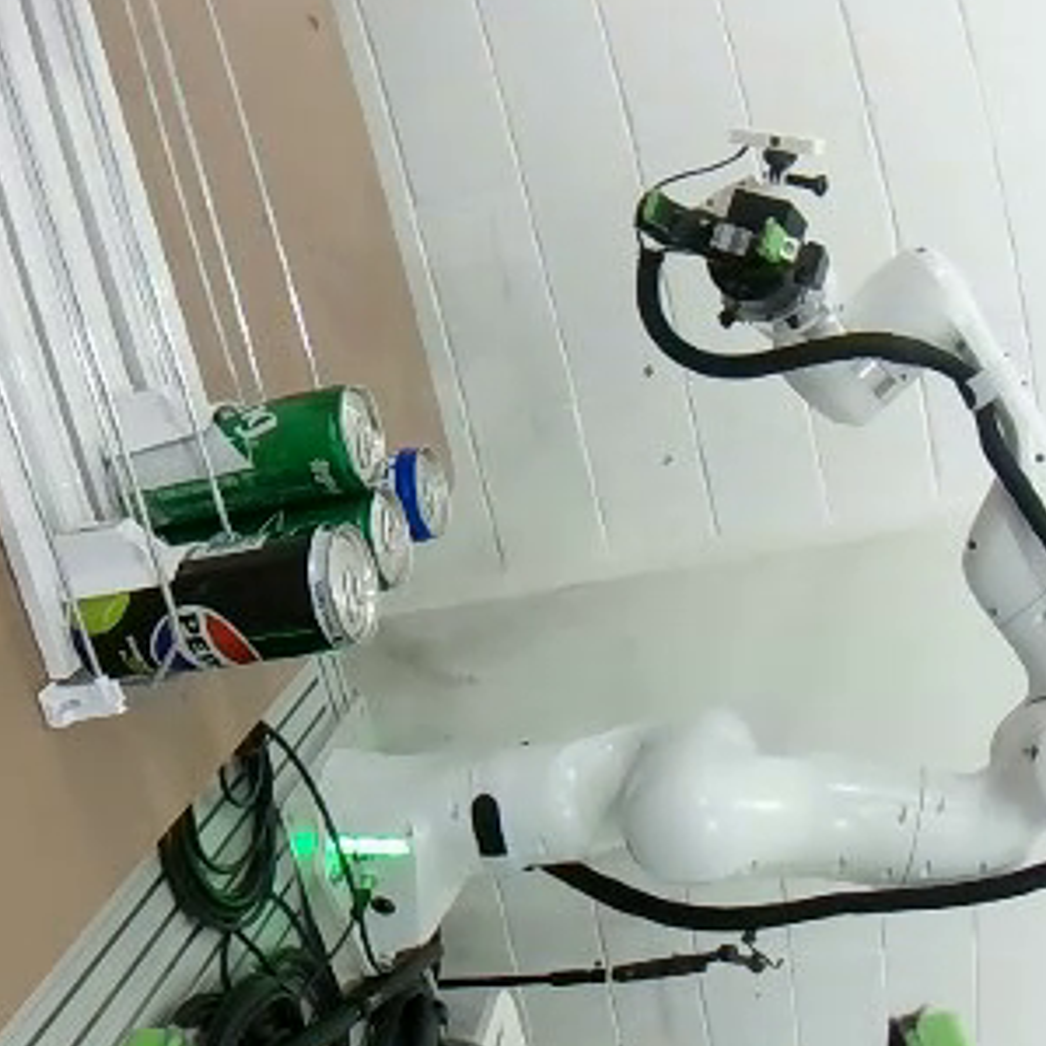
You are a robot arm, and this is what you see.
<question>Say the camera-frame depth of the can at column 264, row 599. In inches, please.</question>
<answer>20.9</answer>
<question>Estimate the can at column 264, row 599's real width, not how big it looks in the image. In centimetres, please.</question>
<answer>5.0</answer>
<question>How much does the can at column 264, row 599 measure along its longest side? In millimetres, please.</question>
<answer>137</answer>
